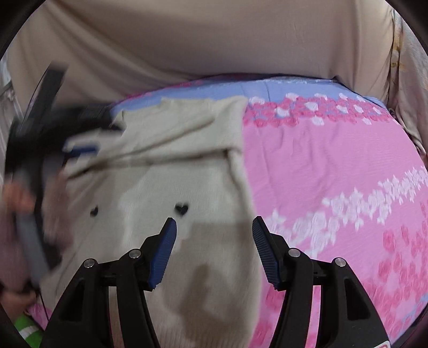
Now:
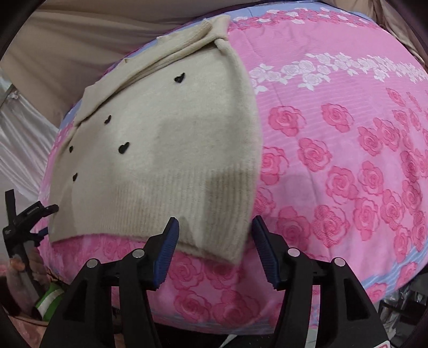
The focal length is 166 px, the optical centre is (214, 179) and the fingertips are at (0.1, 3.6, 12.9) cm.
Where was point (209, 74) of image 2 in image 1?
[217, 220]
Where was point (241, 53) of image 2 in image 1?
[255, 180]
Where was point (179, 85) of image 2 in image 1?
[182, 220]
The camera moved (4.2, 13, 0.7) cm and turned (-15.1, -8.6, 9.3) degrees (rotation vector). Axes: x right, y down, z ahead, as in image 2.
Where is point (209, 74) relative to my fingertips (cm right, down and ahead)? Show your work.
In image 1: (217, 220)
Lens distortion: too large to triangulate
Estimated depth ≈ 18.6 cm
Right of the camera ≈ -0.7 cm
Down from the camera ≈ -13.8 cm
Offset = (right, down, depth) − fingertips = (-0.7, -13.8, 18.6) − (0.1, 3.6, 12.9) = (-0.8, -17.4, 5.7) cm
Between the fingers? no
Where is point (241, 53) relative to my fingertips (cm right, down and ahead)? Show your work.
In image 1: (255, 180)
Lens distortion: too large to triangulate
Estimated depth ≈ 20.3 cm
Right of the camera ≈ 4.3 cm
Down from the camera ≈ -20.0 cm
Offset = (right, down, depth) − fingertips = (4.3, -20.0, 20.3) − (0.1, 3.6, 12.9) = (4.2, -23.6, 7.4) cm
Between the fingers? no
